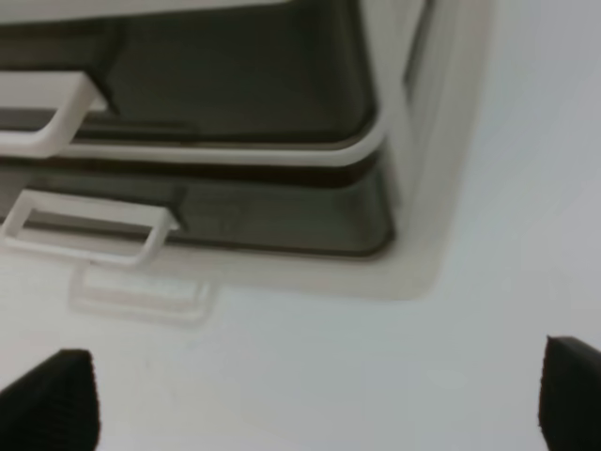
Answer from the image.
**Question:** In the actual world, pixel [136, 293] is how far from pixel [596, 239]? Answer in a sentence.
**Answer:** The actual distance between pixel [136, 293] and pixel [596, 239] is close to 29.1 cm.

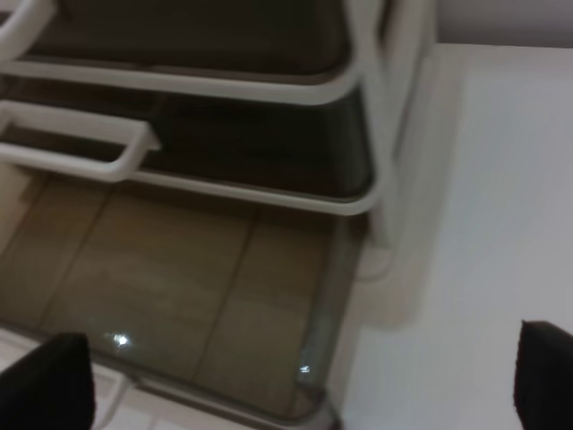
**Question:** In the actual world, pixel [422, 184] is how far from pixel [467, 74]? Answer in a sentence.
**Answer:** The actual distance between pixel [422, 184] and pixel [467, 74] is close to 12.6 cm.

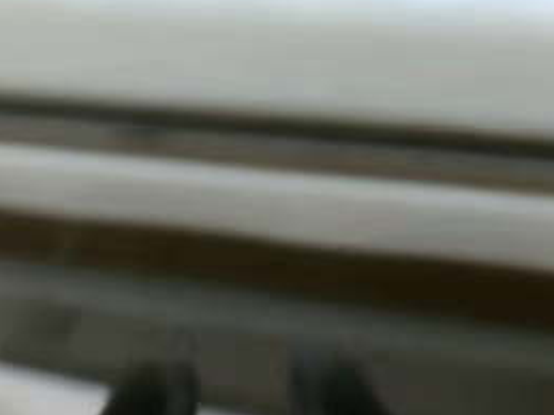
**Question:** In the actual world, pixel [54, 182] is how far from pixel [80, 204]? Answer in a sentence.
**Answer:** The actual distance between pixel [54, 182] and pixel [80, 204] is close to 0.4 cm.

